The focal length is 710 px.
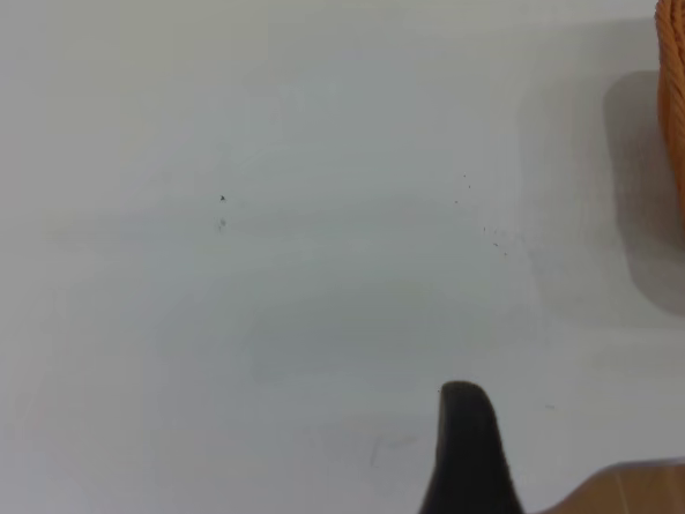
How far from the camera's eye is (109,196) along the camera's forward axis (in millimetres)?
487

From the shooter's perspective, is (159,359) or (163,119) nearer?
(159,359)

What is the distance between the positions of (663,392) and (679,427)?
21 millimetres

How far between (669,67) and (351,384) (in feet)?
0.83

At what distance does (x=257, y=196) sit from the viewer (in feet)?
1.59

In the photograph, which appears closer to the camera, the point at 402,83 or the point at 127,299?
the point at 127,299

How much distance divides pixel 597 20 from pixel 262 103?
276 mm

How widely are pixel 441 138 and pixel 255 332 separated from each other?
19.7 cm

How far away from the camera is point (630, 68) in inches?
21.25

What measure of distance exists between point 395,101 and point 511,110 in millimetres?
85

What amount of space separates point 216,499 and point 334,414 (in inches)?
3.04

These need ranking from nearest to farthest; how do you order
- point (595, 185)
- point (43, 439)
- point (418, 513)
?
point (418, 513) → point (43, 439) → point (595, 185)

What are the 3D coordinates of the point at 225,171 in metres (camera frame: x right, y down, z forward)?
(-0.081, -0.060, 0.497)

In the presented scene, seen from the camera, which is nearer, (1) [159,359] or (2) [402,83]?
(1) [159,359]

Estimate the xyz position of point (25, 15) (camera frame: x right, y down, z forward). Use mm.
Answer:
(-259, -198, 592)

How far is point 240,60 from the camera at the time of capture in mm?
556

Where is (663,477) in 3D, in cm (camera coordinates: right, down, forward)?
(16.9, 11.6, 37.2)

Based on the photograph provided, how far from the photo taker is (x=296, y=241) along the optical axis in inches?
18.23

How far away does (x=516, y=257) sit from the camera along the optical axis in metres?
0.45

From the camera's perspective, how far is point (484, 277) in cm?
44.5

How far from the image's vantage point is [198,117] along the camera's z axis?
20.67 inches

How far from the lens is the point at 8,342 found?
16.92 inches

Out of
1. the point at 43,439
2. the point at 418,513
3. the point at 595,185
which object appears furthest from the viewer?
the point at 595,185
